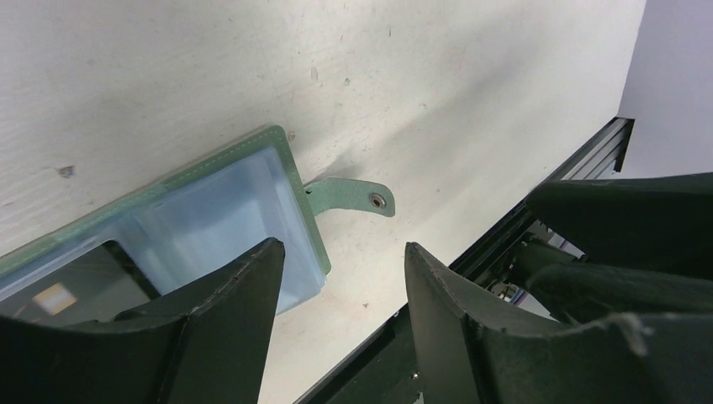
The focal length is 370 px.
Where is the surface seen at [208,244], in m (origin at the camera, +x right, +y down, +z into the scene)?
(-0.070, 0.018, 0.174)

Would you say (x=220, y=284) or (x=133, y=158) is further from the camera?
(x=133, y=158)

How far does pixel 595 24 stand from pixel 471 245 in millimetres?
252

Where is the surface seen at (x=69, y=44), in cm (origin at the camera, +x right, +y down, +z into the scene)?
(-9.5, -5.4, 11.9)

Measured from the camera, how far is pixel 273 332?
0.232 m

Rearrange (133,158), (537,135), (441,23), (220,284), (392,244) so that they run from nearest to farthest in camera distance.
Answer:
(220,284)
(133,158)
(441,23)
(392,244)
(537,135)

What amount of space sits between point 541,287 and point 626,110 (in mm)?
553

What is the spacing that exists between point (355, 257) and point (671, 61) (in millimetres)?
495

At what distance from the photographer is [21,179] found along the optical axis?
0.125 m

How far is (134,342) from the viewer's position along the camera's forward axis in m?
0.052

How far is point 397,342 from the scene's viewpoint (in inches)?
13.51

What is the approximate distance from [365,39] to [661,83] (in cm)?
48.9

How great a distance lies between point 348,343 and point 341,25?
0.229 metres

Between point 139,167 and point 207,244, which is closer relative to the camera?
point 139,167

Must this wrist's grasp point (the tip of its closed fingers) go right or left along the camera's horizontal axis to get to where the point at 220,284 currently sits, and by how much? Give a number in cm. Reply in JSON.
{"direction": "left", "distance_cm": 3.0}

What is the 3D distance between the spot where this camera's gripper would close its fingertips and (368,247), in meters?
0.114

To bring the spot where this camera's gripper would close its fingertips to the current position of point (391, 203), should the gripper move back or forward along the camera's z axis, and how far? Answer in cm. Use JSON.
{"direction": "forward", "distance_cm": 4.8}

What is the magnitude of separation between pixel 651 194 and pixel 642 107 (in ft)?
1.618

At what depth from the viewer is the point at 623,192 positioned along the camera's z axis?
0.133 metres

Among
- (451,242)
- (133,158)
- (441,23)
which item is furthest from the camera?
(451,242)

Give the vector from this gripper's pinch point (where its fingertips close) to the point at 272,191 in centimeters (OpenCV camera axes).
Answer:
(-3.6, -2.4, 3.4)

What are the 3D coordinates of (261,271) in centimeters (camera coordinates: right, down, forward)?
(-3.0, 2.1, 11.9)

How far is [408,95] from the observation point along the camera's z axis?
229mm

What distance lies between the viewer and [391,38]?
0.669 feet

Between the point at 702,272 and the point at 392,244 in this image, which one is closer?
the point at 702,272

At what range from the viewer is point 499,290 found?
1.433 ft

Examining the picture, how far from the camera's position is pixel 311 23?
0.171m
